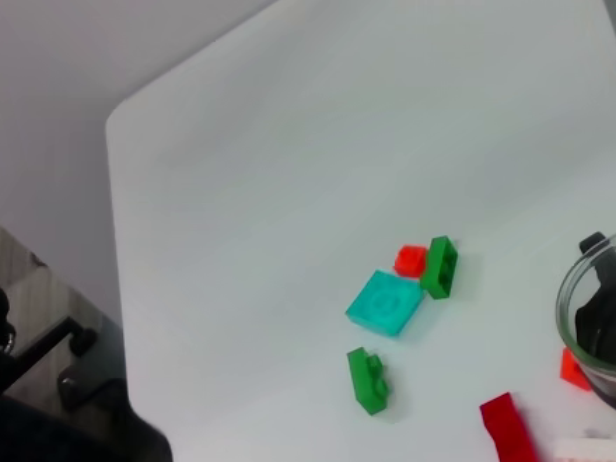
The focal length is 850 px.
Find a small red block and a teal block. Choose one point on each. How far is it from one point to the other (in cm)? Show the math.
Small red block: pixel (412, 256), depth: about 45.6 cm
Teal block: pixel (389, 298), depth: about 44.5 cm
Gap in the image plane: about 2.5 cm
Depth gap = 45.6 - 44.5 = 1.1 cm
Straight-line distance = sqrt(gap in the image plane^2 + depth gap^2) = sqrt(2.5^2 + 1.1^2) = 2.7 cm
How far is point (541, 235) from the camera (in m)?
0.439
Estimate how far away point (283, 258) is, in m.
0.529
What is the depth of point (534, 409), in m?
0.373
